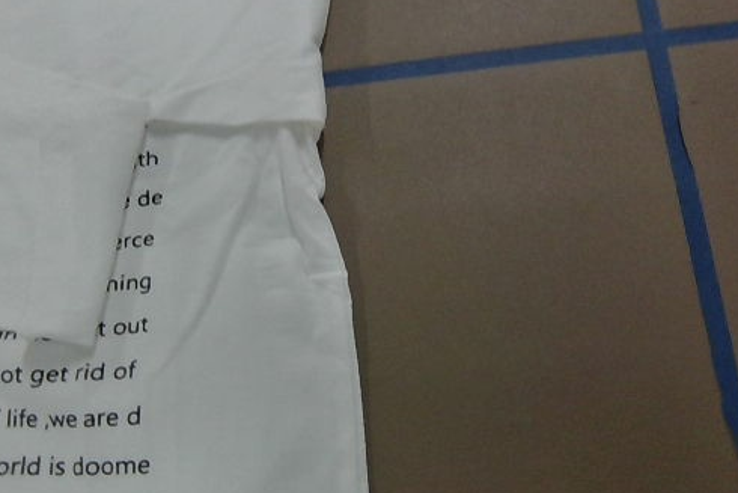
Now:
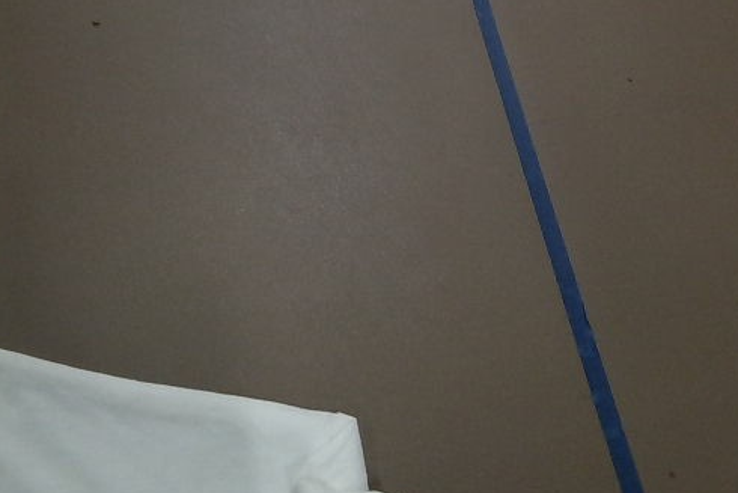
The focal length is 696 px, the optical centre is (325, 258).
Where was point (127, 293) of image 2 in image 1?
out of view
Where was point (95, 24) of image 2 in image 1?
out of view
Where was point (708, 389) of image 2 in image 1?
out of view
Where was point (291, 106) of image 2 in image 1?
out of view
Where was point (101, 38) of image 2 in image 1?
out of view
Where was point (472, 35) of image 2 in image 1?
out of view
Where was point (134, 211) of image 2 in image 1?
out of view
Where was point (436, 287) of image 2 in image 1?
out of view
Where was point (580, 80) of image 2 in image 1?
out of view
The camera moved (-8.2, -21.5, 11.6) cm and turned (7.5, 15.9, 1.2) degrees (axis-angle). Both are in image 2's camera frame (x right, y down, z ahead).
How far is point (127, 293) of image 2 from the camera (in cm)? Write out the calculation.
Match in image 1: out of view, so can't triangulate
Depth by eye ≈ 30.7 cm
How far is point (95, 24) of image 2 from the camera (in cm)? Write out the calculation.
Match in image 1: out of view, so can't triangulate
Depth by eye ≈ 36.1 cm
